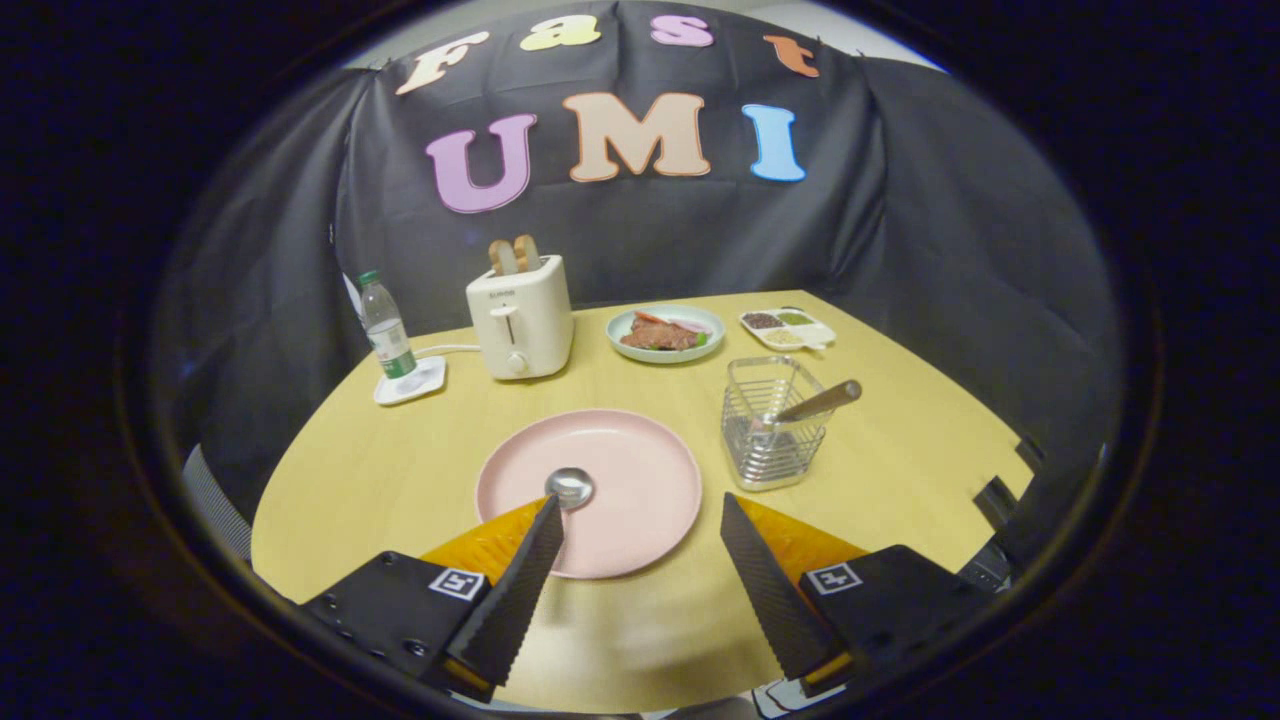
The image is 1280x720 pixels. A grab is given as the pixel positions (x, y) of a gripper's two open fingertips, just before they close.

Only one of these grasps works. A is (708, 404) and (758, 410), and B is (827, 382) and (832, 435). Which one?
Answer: A

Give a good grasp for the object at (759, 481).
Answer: [[825, 380], [829, 449]]

